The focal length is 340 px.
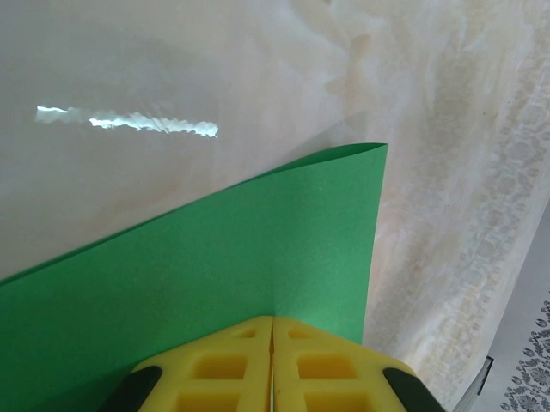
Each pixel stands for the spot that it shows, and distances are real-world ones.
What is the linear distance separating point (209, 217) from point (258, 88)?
27 millimetres

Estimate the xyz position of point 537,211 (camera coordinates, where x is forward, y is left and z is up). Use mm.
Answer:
(415, -333, -3)

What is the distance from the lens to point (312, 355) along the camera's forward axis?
70 mm

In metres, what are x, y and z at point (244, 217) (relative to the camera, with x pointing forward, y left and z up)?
(0.072, 0.005, -0.002)

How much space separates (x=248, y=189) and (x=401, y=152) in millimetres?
69

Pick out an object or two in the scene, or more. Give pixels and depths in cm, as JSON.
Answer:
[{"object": "sheet", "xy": [224, 249], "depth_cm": 7.1}]

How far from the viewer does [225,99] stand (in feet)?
0.200

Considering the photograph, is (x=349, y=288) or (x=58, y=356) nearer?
(x=58, y=356)

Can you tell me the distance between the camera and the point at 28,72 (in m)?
0.041

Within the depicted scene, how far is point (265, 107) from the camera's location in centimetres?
6.8

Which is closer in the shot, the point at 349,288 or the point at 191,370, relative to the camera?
the point at 191,370

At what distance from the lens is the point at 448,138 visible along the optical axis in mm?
141

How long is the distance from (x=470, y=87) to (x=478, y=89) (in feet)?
0.035

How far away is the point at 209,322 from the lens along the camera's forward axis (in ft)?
0.246

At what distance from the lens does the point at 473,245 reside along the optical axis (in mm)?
232

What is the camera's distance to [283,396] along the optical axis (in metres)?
0.055

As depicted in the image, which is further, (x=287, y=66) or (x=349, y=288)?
(x=349, y=288)

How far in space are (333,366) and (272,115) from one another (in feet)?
0.178
